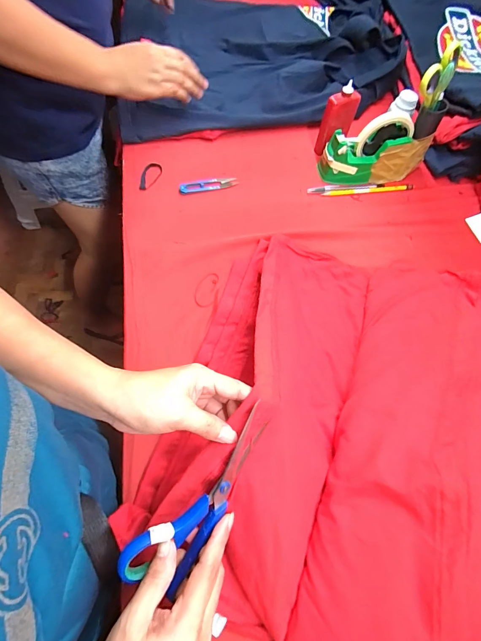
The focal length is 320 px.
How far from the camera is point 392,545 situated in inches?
11.65

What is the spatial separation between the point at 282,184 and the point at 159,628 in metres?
0.60

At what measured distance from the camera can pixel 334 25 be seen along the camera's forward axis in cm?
83.2

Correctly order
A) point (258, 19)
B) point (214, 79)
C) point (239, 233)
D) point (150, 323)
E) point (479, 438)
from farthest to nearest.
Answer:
point (258, 19), point (214, 79), point (239, 233), point (150, 323), point (479, 438)

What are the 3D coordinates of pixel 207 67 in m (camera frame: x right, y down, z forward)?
(-0.074, -0.568, 0.716)

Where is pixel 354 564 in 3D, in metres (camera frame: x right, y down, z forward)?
(0.107, 0.229, 0.299)

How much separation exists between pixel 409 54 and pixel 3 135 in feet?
2.85

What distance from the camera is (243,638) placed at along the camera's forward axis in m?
0.32

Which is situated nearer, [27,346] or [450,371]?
[27,346]

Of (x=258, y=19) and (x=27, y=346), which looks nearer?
(x=27, y=346)

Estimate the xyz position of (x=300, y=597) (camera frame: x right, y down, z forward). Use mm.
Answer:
(57, 266, 307)

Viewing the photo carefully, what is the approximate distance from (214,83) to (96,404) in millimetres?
723

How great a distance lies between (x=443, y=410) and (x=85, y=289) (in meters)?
1.02

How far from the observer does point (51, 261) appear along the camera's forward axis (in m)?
1.49

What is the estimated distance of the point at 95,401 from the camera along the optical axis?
26.2 centimetres

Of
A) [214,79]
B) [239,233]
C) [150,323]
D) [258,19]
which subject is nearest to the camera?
[150,323]

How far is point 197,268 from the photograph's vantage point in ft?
1.62

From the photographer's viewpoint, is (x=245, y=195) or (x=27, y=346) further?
(x=245, y=195)

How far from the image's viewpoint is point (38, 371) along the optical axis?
0.27 metres

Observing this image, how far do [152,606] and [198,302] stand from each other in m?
0.34

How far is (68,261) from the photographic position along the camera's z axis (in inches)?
58.85

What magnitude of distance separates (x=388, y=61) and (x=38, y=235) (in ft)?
4.95

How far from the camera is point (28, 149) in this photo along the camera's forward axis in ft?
2.01
